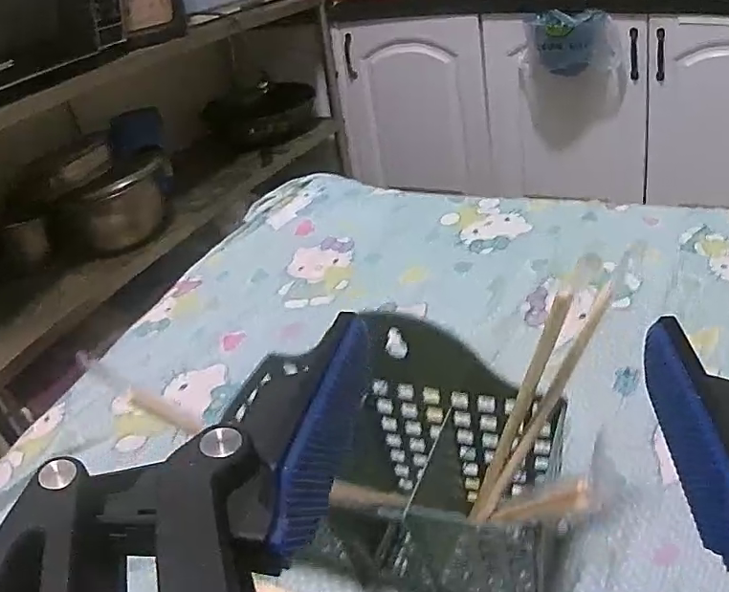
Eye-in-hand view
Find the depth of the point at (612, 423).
398 mm.

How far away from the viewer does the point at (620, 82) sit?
1216 mm.

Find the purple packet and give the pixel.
Not visible.

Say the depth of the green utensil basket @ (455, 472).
311 mm.

